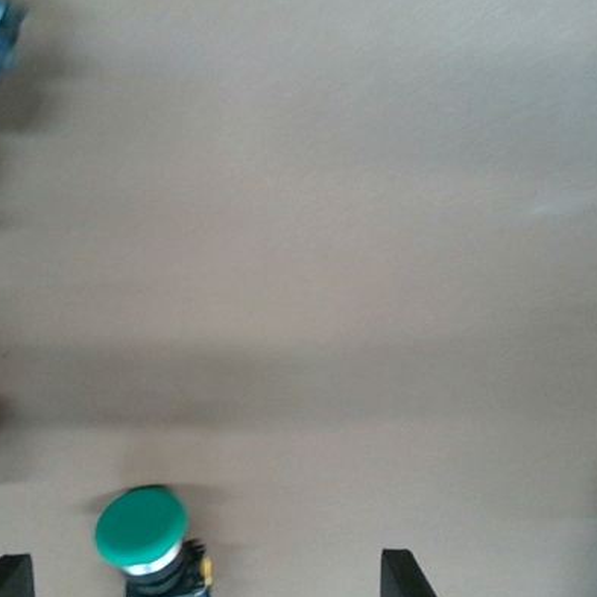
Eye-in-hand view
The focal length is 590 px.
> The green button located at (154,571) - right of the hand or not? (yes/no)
No.
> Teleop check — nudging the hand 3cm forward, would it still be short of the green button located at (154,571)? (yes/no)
Yes.
